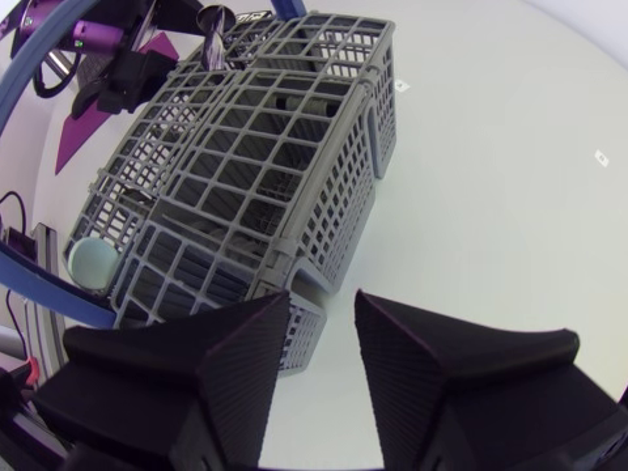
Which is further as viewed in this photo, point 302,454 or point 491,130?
point 491,130

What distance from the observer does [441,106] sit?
251 millimetres

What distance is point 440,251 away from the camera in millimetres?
205

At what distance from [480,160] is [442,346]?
225mm

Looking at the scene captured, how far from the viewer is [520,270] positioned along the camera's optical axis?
183 millimetres

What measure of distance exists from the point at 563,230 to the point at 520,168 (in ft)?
0.221

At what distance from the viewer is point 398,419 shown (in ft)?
0.211

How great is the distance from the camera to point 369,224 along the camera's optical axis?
22.7 centimetres

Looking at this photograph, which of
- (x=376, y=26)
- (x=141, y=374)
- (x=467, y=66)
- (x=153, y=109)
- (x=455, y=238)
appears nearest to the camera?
(x=141, y=374)

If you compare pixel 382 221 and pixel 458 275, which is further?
pixel 382 221

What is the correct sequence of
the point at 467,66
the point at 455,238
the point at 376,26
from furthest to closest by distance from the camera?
the point at 467,66 > the point at 455,238 > the point at 376,26

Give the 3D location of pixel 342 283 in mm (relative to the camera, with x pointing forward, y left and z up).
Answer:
(211, -20, -34)

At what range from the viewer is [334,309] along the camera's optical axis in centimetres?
21.0

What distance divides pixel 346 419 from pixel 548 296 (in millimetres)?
173

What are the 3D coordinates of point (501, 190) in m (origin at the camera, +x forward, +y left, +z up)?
(0.208, -0.154, 0.036)

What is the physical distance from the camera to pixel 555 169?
19.9cm

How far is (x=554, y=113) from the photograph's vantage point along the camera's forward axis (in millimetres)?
216

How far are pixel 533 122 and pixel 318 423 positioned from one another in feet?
1.072

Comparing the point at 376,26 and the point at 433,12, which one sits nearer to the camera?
the point at 376,26

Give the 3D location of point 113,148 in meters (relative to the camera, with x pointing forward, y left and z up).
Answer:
(0.376, 0.318, 0.132)

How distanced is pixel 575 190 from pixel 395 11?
0.347 m

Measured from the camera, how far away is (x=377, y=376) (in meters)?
0.083

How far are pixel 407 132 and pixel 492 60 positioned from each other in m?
0.167
